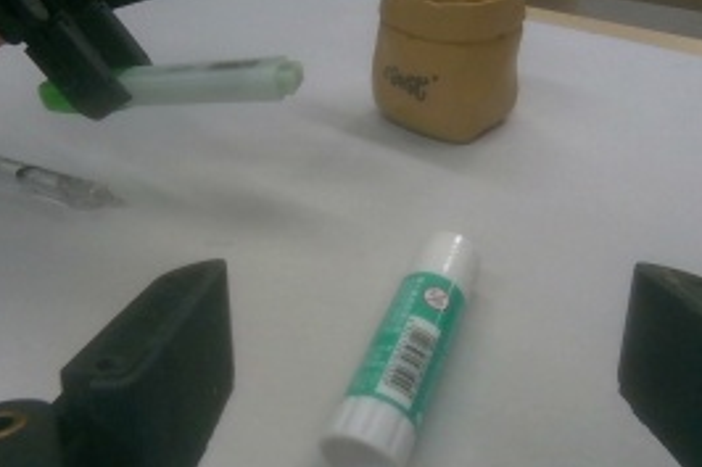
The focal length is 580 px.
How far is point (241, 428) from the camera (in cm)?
19.0
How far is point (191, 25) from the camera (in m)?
0.501
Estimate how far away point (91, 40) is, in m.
0.271
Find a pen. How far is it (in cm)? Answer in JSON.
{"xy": [80, 193], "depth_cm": 29.5}
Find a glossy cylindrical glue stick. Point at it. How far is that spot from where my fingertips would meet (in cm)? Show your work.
Where the fingertips would meet: pixel (419, 289), depth: about 11.2 cm
Glossy cylindrical glue stick: pixel (368, 439), depth: about 15.8 cm
Forward = object depth - fingertip depth = 15.8 - 11.2 = 4.6 cm
Right of the fingertips: about -1.0 cm
Down from the fingertips: about 4.4 cm
Distance = sqrt(forward^2 + right^2 + down^2) = sqrt(4.6^2 + (-1.0)^2 + 4.4^2) = 6.4 cm
